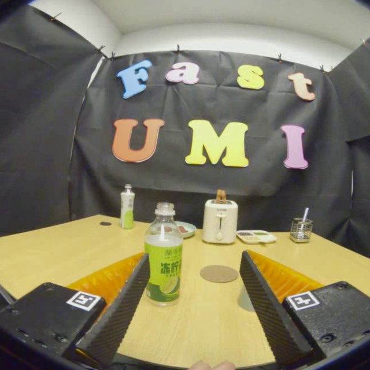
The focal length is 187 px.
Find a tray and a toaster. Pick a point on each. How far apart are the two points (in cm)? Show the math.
Tray: at (256, 236), depth ≈ 71.8 cm
Toaster: at (219, 221), depth ≈ 65.5 cm
Gap across the image ≈ 19.1 cm
Depth gap = 71.8 − 65.5 = 6.3 cm
Straight-line distance = √(gap across the image² + depth gap²) = √(19.1² + 6.3²) = 20.1 cm
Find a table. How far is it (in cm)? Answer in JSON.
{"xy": [53, 252], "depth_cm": 35.4}
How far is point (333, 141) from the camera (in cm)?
95.0
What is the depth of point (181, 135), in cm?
102.1
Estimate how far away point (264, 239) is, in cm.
67.6
